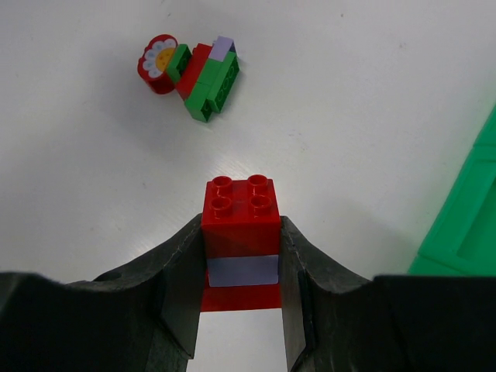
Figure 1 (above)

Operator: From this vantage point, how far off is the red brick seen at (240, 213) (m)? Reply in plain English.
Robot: Measured from the camera, the red brick seen at (240, 213) is 0.129 m away.
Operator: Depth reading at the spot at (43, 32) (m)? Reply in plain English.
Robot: Looking through the camera, the spot at (43, 32) is about 0.415 m away.
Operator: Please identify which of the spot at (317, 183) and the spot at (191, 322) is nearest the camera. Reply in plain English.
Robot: For the spot at (317, 183) versus the spot at (191, 322), closer to the camera is the spot at (191, 322).
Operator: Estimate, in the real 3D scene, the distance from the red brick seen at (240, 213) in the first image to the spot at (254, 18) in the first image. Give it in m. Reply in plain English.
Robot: The direct distance between the red brick seen at (240, 213) in the first image and the spot at (254, 18) in the first image works out to 0.334 m.
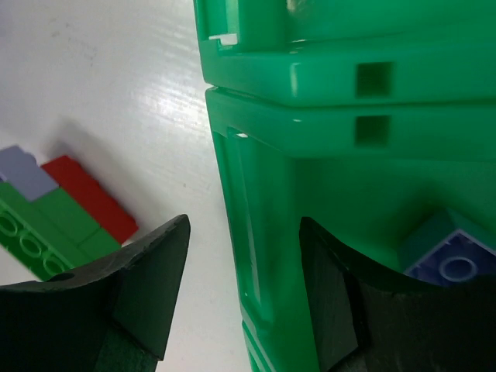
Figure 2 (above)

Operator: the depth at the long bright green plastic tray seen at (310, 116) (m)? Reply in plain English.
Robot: From where the picture was taken, the long bright green plastic tray seen at (310, 116) is about 0.072 m away.
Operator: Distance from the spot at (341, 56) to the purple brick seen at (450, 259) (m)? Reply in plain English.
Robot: The distance separating the purple brick seen at (450, 259) and the spot at (341, 56) is roughly 0.092 m.
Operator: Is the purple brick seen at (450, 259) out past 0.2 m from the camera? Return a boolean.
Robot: false
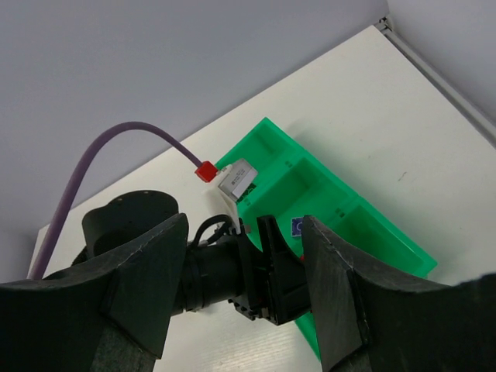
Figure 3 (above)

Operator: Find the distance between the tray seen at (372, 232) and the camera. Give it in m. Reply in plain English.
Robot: From the viewpoint of this photo, the tray seen at (372, 232) is 0.385 m away.
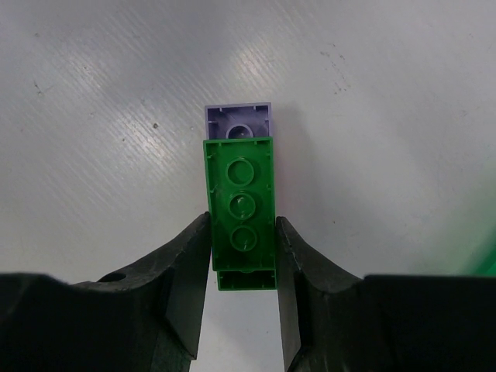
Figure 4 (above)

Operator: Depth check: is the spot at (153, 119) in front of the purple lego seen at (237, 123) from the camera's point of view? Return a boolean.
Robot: false
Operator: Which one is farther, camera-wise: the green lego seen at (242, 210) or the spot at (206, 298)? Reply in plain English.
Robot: Between the green lego seen at (242, 210) and the spot at (206, 298), the greater distance from the camera belongs to the spot at (206, 298).
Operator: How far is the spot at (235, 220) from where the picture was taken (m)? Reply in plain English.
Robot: The spot at (235, 220) has a depth from the camera of 0.136 m.
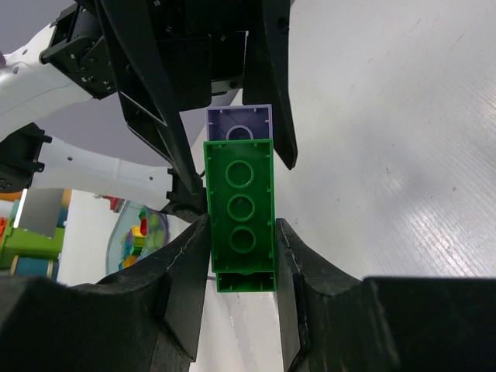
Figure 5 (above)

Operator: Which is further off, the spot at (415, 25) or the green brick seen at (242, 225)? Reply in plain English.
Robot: Of the spot at (415, 25) and the green brick seen at (242, 225), the one with the larger depth is the spot at (415, 25).
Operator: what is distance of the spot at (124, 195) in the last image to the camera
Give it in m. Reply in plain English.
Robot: The camera is separated from the spot at (124, 195) in the last image by 0.494 m.
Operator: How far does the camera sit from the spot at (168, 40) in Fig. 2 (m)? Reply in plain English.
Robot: The scene depth at the spot at (168, 40) in Fig. 2 is 0.135 m.
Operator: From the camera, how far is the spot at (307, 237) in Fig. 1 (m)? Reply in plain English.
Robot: The spot at (307, 237) in Fig. 1 lies at roughly 0.309 m from the camera.
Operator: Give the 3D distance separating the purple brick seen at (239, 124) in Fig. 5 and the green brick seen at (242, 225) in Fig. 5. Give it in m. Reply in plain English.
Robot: The actual distance between the purple brick seen at (239, 124) in Fig. 5 and the green brick seen at (242, 225) in Fig. 5 is close to 0.048 m.
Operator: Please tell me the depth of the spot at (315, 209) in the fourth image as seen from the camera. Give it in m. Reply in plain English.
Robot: The photo places the spot at (315, 209) in the fourth image at a depth of 0.187 m.
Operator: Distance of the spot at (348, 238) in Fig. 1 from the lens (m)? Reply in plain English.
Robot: The spot at (348, 238) in Fig. 1 is at a depth of 0.304 m.
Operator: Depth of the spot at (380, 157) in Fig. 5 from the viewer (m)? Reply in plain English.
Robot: The depth of the spot at (380, 157) in Fig. 5 is 0.365 m.
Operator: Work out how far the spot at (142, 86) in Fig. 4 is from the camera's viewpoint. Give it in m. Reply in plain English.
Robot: Seen from the camera, the spot at (142, 86) in Fig. 4 lies at a depth of 0.177 m.
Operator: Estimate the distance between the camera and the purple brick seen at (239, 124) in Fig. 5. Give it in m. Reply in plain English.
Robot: Looking through the camera, the purple brick seen at (239, 124) in Fig. 5 is about 0.147 m away.
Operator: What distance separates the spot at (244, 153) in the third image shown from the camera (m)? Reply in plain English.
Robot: The distance between the lens and the spot at (244, 153) in the third image shown is 0.560 m.
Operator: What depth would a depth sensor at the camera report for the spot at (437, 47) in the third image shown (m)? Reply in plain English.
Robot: The range from the camera to the spot at (437, 47) in the third image shown is 0.505 m.
